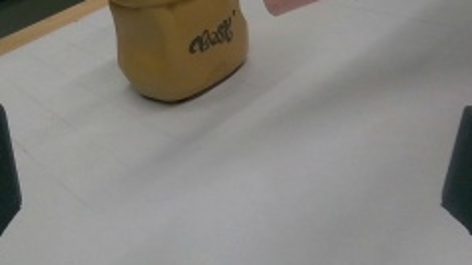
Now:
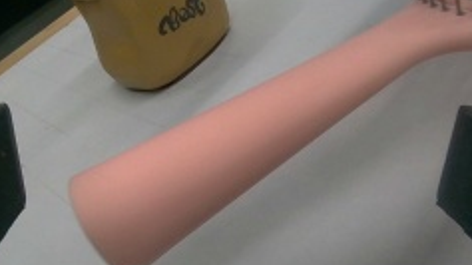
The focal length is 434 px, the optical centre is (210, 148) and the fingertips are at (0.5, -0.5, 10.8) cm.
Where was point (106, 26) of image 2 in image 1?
[139, 34]
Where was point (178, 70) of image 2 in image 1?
[196, 88]
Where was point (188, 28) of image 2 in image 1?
[214, 52]
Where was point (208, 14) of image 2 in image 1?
[233, 43]
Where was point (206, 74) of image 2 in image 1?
[222, 97]
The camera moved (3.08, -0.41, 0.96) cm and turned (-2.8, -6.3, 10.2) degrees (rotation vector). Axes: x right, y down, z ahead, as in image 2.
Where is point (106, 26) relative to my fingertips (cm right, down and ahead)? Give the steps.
Match in image 1: (139, 34)
Lens distortion: small
With the camera's turn undone = (139, 34) rotated by (2.8, 6.3, -10.2) degrees = (166, 23)
Shift in x = 166 − 106 = 60 px
Pixels from centre = 166 − 210 = -44 px
Depth = (focal length × move right − pixels from centre × move ahead) ÷ shift = (434 × 3.08 − (-44) × 0.96) ÷ 60 = (1336.72 − (-42.24)) ÷ 60 = 1378.96 ÷ 60 = 23.0 cm
Right of the camera = (x − centre x) × depth ÷ focal length = (106 − 210) × 23.0 ÷ 434 = -5.5 cm
Down from the camera = (y − centre y) × depth ÷ focal length = (26 − 148) × 23.0 ÷ 434 = -6.5 cm
From the fingertips = (right, down, depth) − fingertips = (-5.5, -6.5, 23.0) − (0.5, -0.5, 10.8) = (-6.0, -6.0, 12.2) cm
Between the fingers? no
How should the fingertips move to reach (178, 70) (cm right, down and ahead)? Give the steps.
Match in image 1: (196, 88)
Lens distortion: small
With the camera's turn undone = (196, 88) rotated by (2.8, 6.3, -10.2) degrees = (231, 65)
Shift in x = 231 − 178 = 53 px
Pixels from centre = 231 − 210 = 21 px
Depth = (focal length × move right − pixels from centre × move ahead) ÷ shift = (434 × 3.08 − 21 × 0.96) ÷ 53 = (1336.72 − 20.16) ÷ 53 = 1316.56 ÷ 53 = 24.8 cm
Right of the camera = (x − centre x) × depth ÷ focal length = (178 − 210) × 24.8 ÷ 434 = -1.8 cm
Down from the camera = (y − centre y) × depth ÷ focal length = (70 − 148) × 24.8 ÷ 434 = -4.5 cm
From the fingertips = (right, down, depth) − fingertips = (-1.8, -4.5, 24.8) − (0.5, -0.5, 10.8) = (-2.3, -4.0, 14.0) cm
Between the fingers? no
